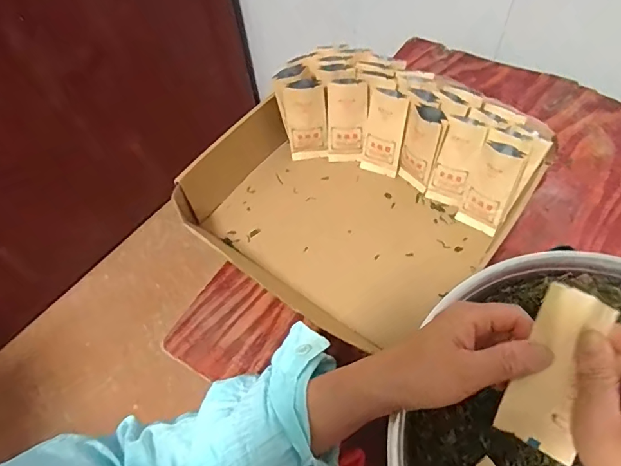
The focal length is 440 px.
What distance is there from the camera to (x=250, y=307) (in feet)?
1.665

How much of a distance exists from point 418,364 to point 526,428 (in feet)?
0.284

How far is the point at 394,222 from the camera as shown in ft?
1.796

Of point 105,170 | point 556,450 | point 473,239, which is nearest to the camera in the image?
point 556,450

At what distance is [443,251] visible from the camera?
51.9 centimetres

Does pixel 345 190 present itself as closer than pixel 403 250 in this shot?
No

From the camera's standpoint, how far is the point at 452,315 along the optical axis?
0.309 metres

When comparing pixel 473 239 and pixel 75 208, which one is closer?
pixel 473 239

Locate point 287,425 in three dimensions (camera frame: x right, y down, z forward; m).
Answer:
(-0.016, 0.140, 0.323)

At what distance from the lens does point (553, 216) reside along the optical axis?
532 mm

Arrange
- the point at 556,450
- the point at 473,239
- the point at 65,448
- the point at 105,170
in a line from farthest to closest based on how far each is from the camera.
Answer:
the point at 105,170 → the point at 473,239 → the point at 65,448 → the point at 556,450

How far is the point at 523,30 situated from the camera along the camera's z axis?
665 millimetres

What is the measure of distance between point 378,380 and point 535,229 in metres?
0.336

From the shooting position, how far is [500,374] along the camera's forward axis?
0.286m

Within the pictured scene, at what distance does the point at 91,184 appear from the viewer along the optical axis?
3.408 ft

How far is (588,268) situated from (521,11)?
0.456 meters

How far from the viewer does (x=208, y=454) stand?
0.330 m

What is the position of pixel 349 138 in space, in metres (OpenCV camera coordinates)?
(0.052, -0.124, 0.579)

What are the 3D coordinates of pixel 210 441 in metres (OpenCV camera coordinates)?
(-0.073, 0.155, 0.335)

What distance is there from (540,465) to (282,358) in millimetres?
234

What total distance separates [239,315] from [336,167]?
0.235 meters

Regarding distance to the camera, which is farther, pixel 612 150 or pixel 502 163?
pixel 612 150

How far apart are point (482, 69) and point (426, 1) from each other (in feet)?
2.408
